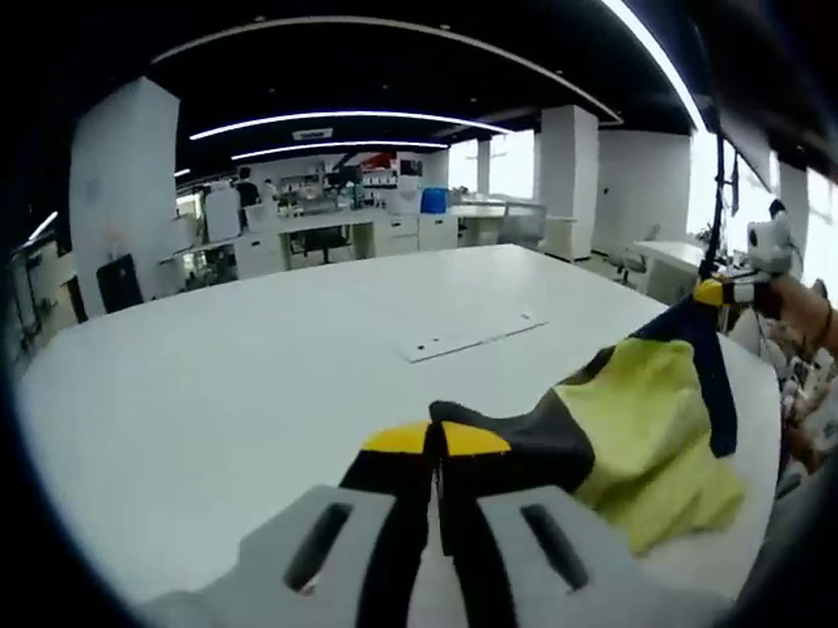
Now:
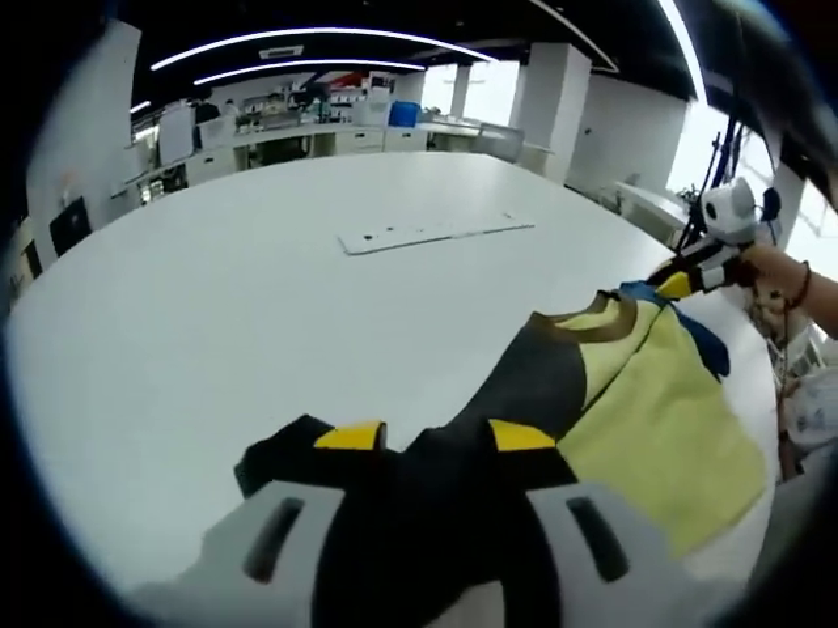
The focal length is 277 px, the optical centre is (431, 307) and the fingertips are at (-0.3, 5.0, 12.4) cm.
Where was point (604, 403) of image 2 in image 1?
[605, 461]
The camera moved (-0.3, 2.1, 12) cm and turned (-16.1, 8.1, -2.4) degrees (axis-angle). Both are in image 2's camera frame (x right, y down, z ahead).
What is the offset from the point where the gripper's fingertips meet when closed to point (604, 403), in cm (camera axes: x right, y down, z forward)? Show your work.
Match in image 1: (605, 461)
Lens distortion: too large to triangulate
Depth ≈ 16.2 cm
Right of the camera ≈ 12.5 cm
Down from the camera ≈ 7.0 cm
From the fingertips = (right, down, depth) - fingertips = (12.5, 7.0, 16.2) - (-0.3, 5.0, 12.4) = (12.8, 2.0, 3.8) cm
Is that point where the fingertips would close? no
